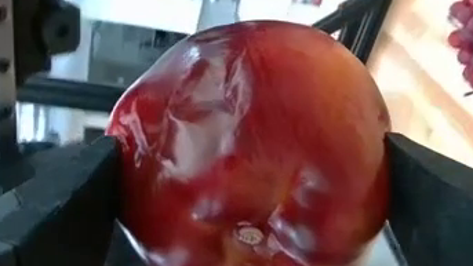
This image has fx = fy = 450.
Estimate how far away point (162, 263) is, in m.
0.092
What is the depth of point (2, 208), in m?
0.068
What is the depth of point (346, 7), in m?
0.619
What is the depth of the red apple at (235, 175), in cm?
9.5
